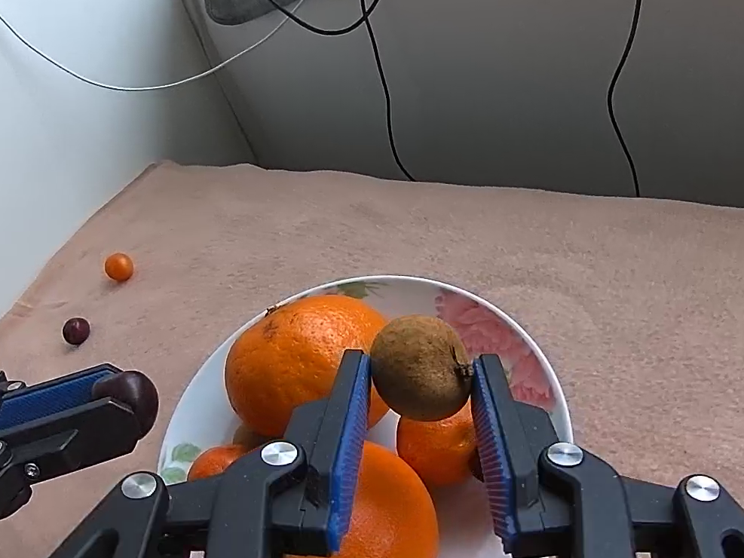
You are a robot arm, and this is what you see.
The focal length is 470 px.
the brownish-green fruit located at (x=422, y=372) width (real) (mm): 26
proximity winner the small orange fruit located at (x=280, y=366) vs the brownish-green fruit located at (x=422, y=372): brownish-green fruit
Euclidean the brownish-green fruit located at (x=422, y=372)–the small orange fruit located at (x=280, y=366) (mm): 64
